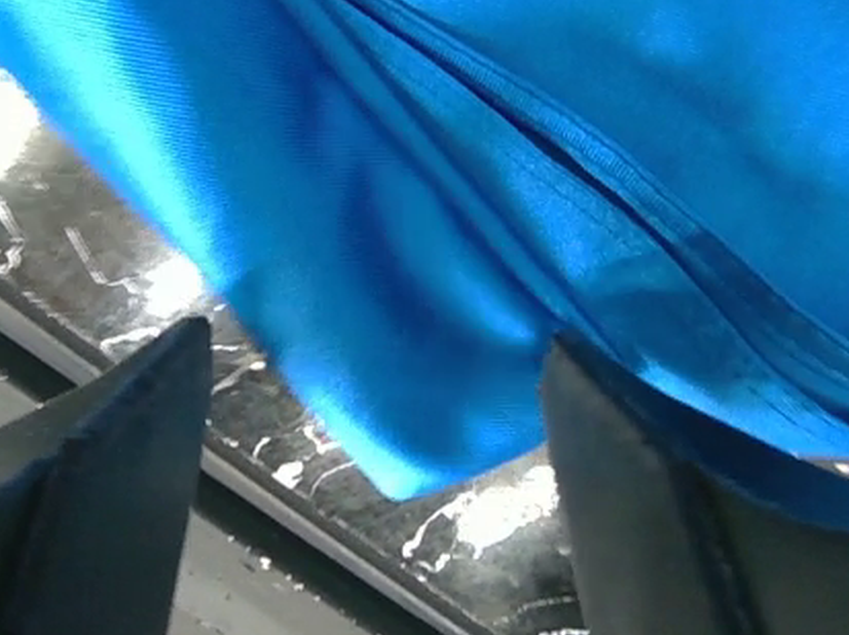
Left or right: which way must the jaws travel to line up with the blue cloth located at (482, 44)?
Should be right.
